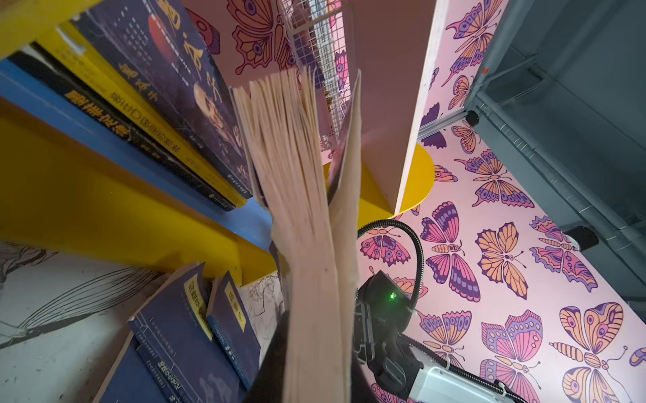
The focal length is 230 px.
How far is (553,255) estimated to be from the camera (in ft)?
2.34

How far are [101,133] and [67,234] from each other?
15.0cm

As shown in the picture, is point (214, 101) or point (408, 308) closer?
point (214, 101)

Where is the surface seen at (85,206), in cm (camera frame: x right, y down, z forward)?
(-26.2, 1.1, 26.4)

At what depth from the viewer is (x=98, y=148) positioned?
0.16m

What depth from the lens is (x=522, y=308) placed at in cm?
68.6

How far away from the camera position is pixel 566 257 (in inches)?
27.68

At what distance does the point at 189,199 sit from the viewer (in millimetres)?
240

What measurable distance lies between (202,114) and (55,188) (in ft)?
0.58

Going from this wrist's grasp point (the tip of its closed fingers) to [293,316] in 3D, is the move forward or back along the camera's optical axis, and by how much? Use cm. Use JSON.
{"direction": "back", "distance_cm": 2.0}

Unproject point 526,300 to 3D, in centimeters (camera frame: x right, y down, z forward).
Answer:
(66.0, 29.5, 69.1)

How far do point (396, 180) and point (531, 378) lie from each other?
71.2 cm

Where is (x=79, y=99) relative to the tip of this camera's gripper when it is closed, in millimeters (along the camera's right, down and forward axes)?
(-145, -109, 49)

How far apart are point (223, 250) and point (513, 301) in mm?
864

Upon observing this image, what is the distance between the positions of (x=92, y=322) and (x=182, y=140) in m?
0.20

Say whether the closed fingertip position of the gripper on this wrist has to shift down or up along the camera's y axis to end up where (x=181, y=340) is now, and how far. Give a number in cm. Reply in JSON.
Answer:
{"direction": "down", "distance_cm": 11.3}

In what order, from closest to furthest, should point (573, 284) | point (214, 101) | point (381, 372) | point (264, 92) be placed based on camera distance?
1. point (264, 92)
2. point (214, 101)
3. point (381, 372)
4. point (573, 284)

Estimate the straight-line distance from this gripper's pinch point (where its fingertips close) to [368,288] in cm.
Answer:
31.1

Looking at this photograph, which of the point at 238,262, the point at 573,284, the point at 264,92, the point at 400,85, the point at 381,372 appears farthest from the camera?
the point at 573,284

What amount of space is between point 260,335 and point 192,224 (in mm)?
300

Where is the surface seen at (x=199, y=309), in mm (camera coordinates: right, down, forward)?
(-164, 156, 336)

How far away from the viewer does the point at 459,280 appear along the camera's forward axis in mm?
749

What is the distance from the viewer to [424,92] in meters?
0.23

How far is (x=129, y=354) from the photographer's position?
0.23m

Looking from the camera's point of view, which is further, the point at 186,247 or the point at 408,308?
the point at 186,247

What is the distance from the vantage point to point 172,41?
0.21 m

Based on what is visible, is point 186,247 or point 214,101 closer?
point 214,101
